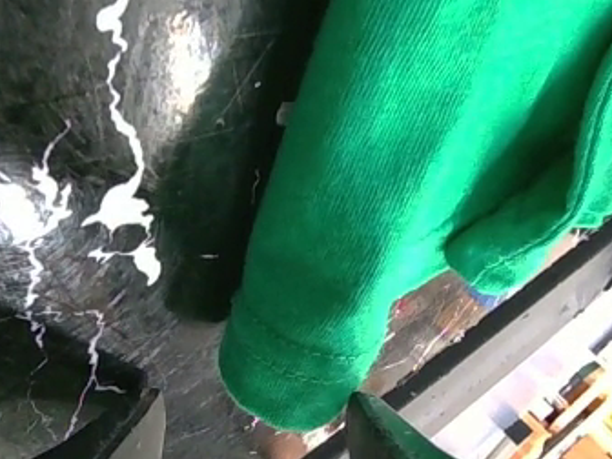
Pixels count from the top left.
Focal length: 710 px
Question: Which is at less depth: the point at (30, 397) or the point at (42, 135)?
Answer: the point at (42, 135)

Question: Estimate the distance from the camera to the point at (217, 294). Roughly is fine.
Answer: 136 millimetres

Question: how far is it the point at (306, 226) to the point at (30, 397)
Roughly is fine.
Answer: 55 millimetres

Question: How far away from the viewer does the point at (306, 226) sit? Roughly is fine.
Answer: 112 millimetres

Question: What's the range from the camera to the point at (330, 161)? Roughly is fine.
Answer: 105 millimetres

Question: So which is further, the point at (86, 396) or the point at (122, 224)?
Answer: the point at (86, 396)

